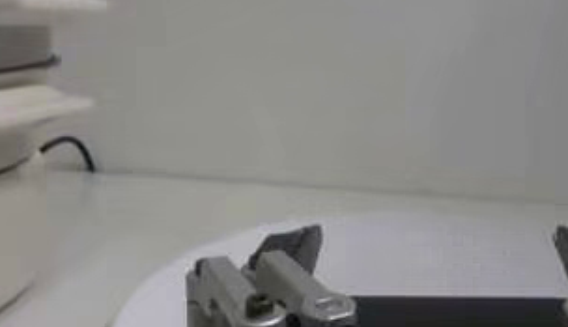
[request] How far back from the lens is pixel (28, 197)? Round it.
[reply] 0.43 metres
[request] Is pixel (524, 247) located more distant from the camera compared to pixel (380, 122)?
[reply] No
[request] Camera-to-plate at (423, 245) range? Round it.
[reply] 0.52 metres
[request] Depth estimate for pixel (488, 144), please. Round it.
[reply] 0.67 metres
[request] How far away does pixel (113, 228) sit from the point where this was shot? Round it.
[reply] 0.58 metres
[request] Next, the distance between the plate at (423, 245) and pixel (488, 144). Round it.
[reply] 0.21 metres
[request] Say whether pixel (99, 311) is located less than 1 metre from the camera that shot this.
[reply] Yes
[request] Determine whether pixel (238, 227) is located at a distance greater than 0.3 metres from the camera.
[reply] Yes
